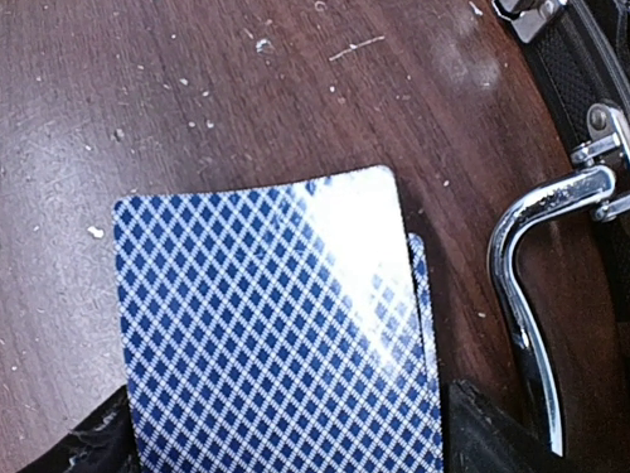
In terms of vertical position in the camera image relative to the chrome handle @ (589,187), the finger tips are further down.
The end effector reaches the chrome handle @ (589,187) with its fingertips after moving 6.8 centimeters to the right, 5.3 centimeters up and 1.2 centimeters forward.
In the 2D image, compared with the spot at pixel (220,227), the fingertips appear lower.
